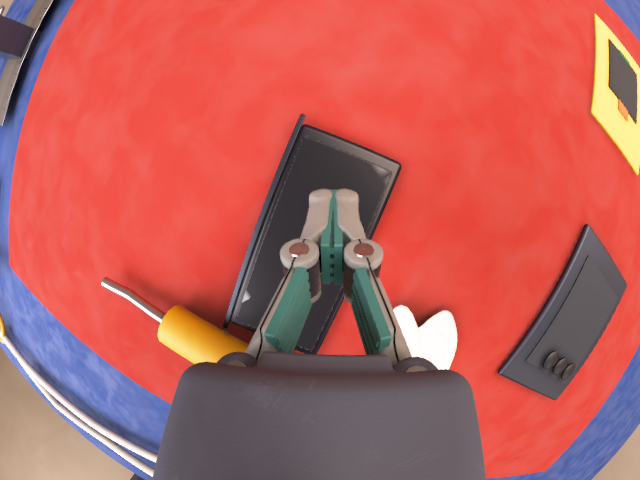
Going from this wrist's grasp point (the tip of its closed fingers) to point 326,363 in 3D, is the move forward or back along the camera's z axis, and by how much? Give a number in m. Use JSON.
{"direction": "back", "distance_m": 0.076}

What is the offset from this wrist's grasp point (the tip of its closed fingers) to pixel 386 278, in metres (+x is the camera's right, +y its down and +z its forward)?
(0.042, 0.036, 0.058)

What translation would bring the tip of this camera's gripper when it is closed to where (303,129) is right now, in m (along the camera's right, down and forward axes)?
(-0.018, -0.066, 0.036)

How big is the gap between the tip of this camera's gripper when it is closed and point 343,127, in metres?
0.082

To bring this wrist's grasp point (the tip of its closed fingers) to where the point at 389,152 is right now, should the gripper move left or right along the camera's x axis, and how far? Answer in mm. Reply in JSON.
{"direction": "right", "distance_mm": 42}

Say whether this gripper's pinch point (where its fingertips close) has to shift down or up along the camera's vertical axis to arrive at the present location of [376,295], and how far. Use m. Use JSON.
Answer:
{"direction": "down", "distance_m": 0.026}

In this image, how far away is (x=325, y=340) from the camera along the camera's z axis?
20.5 centimetres

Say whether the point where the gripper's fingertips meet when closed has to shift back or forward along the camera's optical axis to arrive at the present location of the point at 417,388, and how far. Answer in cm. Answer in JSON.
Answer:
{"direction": "back", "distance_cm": 8.8}

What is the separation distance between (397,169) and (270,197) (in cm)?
8.7

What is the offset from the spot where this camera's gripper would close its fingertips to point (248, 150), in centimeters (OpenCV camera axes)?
(-5.8, -5.6, 4.8)

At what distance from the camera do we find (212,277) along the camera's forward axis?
202 millimetres

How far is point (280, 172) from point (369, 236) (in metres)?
0.074

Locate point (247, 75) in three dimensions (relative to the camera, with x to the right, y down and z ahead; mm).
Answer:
(-55, -124, 174)

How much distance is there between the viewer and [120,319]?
0.218 meters

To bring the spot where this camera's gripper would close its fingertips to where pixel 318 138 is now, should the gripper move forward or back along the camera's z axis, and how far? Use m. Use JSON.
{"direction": "forward", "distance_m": 0.036}

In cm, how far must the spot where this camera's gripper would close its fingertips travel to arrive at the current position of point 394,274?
8.1

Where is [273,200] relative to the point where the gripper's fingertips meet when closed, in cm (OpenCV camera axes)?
(-3.8, -1.9, 4.5)

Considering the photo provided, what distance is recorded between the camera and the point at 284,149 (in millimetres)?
183

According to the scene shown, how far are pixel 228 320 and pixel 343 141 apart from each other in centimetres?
15.7

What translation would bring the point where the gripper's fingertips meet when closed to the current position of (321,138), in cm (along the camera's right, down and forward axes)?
(-0.6, -5.9, 3.6)
